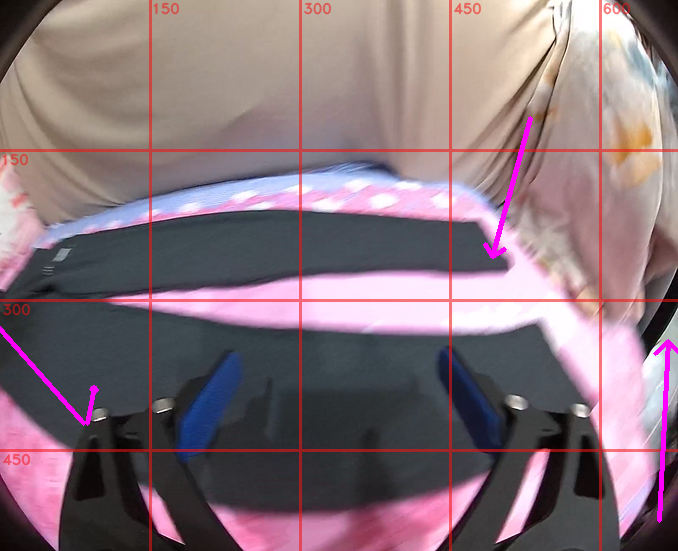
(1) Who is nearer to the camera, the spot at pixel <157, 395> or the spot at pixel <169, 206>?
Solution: the spot at pixel <157, 395>
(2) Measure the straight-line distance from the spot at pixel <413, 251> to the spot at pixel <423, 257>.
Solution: 1.3 cm
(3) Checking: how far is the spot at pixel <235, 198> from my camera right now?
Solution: 38.7 cm
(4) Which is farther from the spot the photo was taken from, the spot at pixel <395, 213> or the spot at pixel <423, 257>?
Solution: the spot at pixel <395, 213>
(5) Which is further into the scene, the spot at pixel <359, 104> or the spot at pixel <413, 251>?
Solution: the spot at pixel <359, 104>
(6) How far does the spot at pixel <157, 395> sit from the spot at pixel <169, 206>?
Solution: 36.7 cm
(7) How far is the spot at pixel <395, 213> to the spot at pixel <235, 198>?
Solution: 25.1 cm
